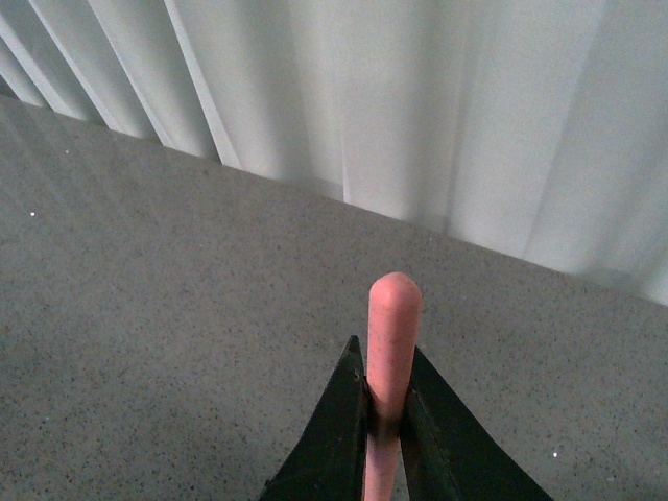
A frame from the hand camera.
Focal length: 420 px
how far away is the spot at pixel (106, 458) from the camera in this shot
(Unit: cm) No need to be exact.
Around 34cm.
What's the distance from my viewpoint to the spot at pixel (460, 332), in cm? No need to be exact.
Its depth is about 39cm.
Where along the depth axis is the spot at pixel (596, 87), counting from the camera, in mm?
279mm.
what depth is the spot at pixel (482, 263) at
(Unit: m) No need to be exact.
0.44m, roughly.
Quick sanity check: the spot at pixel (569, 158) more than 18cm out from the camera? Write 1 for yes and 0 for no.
1
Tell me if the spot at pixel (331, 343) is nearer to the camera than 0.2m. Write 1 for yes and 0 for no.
0
